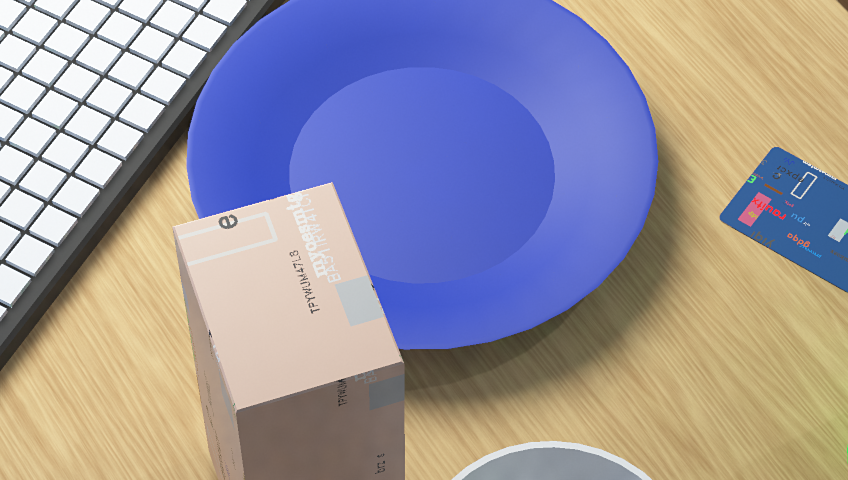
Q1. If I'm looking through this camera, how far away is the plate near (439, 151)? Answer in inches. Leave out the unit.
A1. 41.9

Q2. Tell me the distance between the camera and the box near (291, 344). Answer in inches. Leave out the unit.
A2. 31.4

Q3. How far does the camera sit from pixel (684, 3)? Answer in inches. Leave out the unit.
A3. 44.2

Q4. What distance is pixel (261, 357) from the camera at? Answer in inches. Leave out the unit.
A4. 31.3

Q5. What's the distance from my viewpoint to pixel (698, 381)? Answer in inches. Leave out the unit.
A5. 39.3

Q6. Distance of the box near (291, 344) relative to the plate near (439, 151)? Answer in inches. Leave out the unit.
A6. 11.2

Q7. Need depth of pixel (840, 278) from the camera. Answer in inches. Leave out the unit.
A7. 40.5

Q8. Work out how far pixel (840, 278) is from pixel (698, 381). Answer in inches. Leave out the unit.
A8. 3.5

